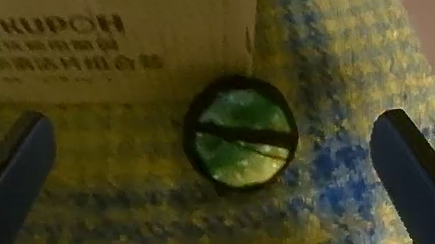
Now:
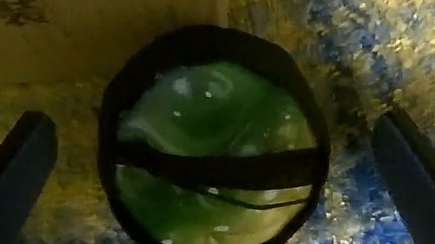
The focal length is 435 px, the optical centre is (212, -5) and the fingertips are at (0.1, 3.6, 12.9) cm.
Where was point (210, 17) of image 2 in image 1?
[243, 71]
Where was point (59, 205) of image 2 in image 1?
[149, 173]
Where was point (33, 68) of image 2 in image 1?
[136, 96]
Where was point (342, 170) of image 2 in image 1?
[308, 160]
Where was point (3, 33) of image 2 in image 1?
[136, 72]
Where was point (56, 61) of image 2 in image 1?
[156, 91]
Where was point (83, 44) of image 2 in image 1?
[177, 80]
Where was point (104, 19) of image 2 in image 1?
[192, 68]
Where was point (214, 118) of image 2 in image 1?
[244, 112]
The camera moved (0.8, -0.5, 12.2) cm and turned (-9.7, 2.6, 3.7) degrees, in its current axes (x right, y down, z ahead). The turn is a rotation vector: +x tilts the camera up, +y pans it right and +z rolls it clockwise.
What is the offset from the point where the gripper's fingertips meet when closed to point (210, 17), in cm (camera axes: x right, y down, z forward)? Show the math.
Same point in image 1: (243, 71)
Lens distortion: too large to triangulate
Depth by eye ≈ 11.7 cm
Right of the camera = (x − centre x) × depth / focal length = (210 − 212) × 11.7 / 435 = -0.1 cm
Down from the camera = (y − centre y) × depth / focal length = (17 − (-5)) × 11.7 / 435 = 0.6 cm
From the fingertips = (right, down, depth) − fingertips = (-0.1, 0.6, 11.7) − (0.1, 3.6, 12.9) = (-0.2, -3.0, -1.2) cm
Between the fingers? no
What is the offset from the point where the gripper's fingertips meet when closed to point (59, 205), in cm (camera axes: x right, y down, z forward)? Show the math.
Same point in image 1: (149, 173)
Lens distortion: noticeable, but triangulation still works here
With the camera's turn undone = (149, 173) rotated by (9.7, -2.6, -3.7) degrees = (141, 97)
Disparity in y = 97 − 205 = -108 px
Pixels from centre = 97 − (-5) = 102 px
Depth = (focal length × move down − pixels from centre × move ahead) / disparity = (435 × (-0.5) − 102 × 12.2) / (-108) = (-217.5 − 1244.4) / (-108) = -1461.9 / (-108) = 13.5 cm
Right of the camera ≈ -5.4 cm
Down from the camera ≈ 7.5 cm
From the fingertips = (right, down, depth) − fingertips = (-5.4, 7.5, 13.5) − (0.1, 3.6, 12.9) = (-5.5, 3.9, 0.6) cm
Between the fingers? no
